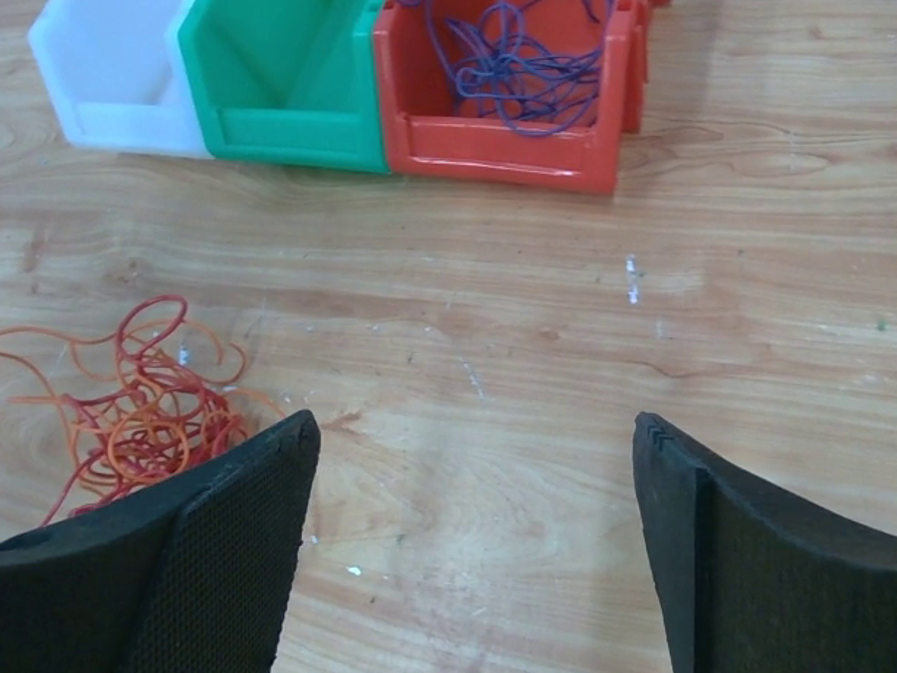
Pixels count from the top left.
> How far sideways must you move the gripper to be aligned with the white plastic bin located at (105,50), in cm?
left 25.6 cm
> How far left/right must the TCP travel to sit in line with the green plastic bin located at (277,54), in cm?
left 13.5 cm
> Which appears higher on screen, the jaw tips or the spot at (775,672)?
the jaw tips
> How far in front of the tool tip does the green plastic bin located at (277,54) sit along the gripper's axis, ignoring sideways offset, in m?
0.309 m
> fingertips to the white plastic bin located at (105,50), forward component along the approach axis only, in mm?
331 mm
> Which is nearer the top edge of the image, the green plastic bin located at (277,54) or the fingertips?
the green plastic bin located at (277,54)
